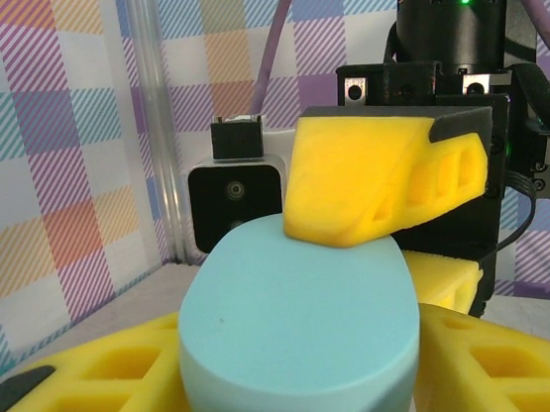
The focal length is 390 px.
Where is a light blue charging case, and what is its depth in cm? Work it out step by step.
Location: (295, 327)
Endpoints: (179, 315), (418, 315)
Apparent span = 418 - 179 = 239 px
Real span ≈ 3.9 cm
Distance = focal length * real span / apparent span = 390 * 3.9 / 239 = 6.4 cm
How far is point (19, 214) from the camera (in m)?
0.532
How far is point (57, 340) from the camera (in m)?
0.556
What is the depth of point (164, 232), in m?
0.807
